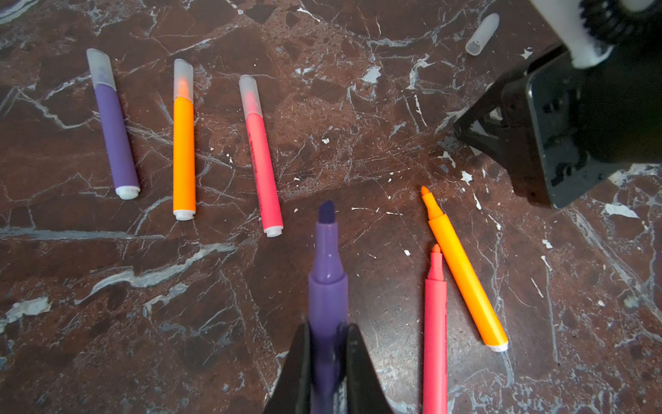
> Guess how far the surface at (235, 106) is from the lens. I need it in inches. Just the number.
8.4
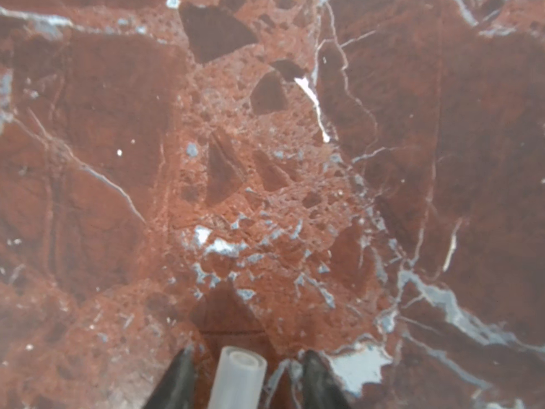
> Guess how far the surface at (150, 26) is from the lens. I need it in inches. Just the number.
4.2
